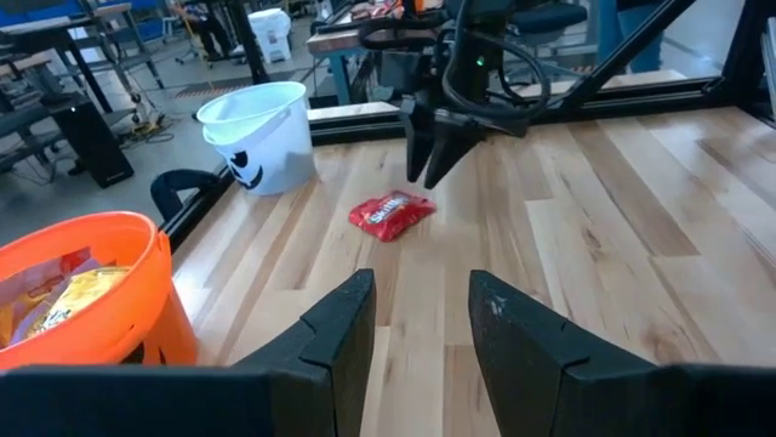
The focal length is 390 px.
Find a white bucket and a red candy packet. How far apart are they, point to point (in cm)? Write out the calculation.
White bucket: at (255, 119), depth ≈ 47.0 cm
Red candy packet: at (383, 216), depth ≈ 43.6 cm
Offset in the image plane ≈ 19.4 cm
Depth offset = 47.0 - 43.6 = 3.4 cm
Straight-line distance = √(offset in the image plane² + depth offset²) = √(19.4² + 3.4²) = 19.7 cm
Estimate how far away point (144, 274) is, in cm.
25.6
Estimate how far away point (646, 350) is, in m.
0.273
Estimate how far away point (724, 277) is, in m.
0.313
